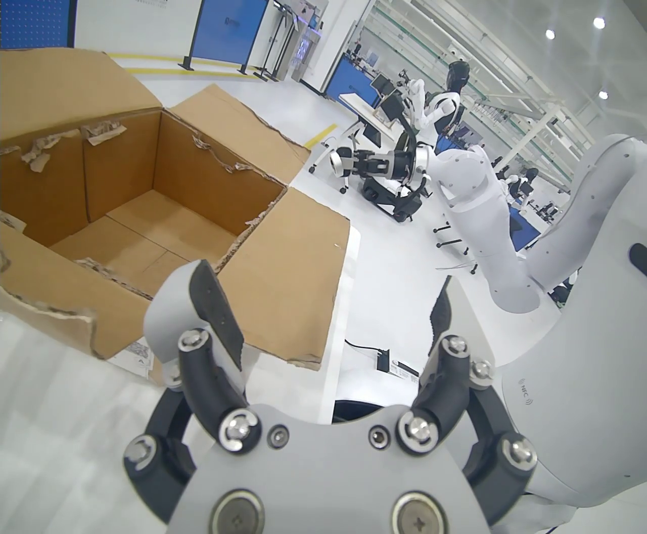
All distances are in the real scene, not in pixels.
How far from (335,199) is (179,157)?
7.223 ft

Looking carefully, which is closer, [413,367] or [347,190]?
[413,367]

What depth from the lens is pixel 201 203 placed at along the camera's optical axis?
464mm

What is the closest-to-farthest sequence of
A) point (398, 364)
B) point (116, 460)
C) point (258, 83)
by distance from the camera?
point (116, 460) → point (398, 364) → point (258, 83)

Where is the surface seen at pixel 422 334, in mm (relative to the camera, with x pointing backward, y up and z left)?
(-1802, -503, -695)

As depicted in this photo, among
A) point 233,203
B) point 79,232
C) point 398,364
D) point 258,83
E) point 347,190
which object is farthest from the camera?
point 258,83

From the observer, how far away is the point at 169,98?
203.9cm

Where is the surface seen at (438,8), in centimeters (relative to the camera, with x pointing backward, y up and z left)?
(-496.5, 586.4, -244.4)

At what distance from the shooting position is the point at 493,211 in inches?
17.74

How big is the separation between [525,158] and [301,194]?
7.623 m

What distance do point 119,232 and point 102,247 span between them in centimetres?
3.9

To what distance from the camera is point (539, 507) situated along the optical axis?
0.300 metres

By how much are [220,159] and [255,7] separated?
4319 millimetres

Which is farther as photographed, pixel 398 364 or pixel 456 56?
pixel 456 56

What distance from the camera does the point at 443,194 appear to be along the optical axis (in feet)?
1.561

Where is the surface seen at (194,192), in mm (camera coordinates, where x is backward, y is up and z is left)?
(-452, 142, 260)

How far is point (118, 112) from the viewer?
299 mm

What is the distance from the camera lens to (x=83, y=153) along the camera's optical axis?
279 mm

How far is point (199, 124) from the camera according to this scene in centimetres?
39.0

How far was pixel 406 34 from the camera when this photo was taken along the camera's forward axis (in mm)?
5304

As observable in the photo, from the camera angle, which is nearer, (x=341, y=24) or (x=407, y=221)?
(x=407, y=221)

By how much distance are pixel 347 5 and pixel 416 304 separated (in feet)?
21.209

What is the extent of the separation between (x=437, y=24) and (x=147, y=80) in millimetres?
6462
